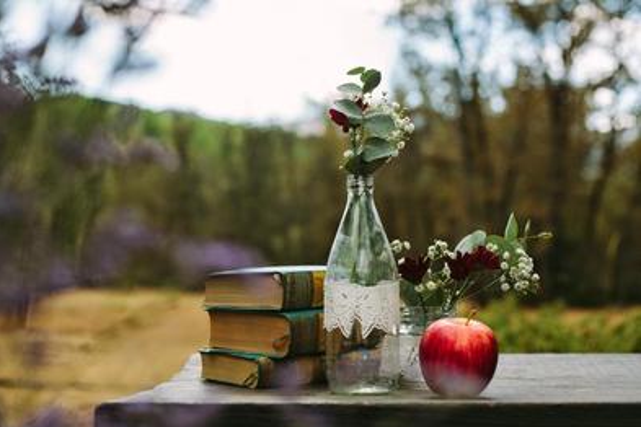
The clear glass vase at pixel x=361, y=300 lies at roughly one hundred forty-eight centimetres from the camera.
Seen from the camera, the stack of book at pixel x=265, y=326 lies at a depth of one hundred fifty-three centimetres.
The distance between the lens and the floral arrangement at pixel x=468, y=268 is one hundred fifty-four centimetres.
Seen from the camera, the red apple at pixel x=459, y=356 lies at a depth of one hundred forty-five centimetres.
Of the point at x=145, y=277 and the green book at pixel x=260, y=369, the more distant from the viewpoint is the green book at pixel x=260, y=369.
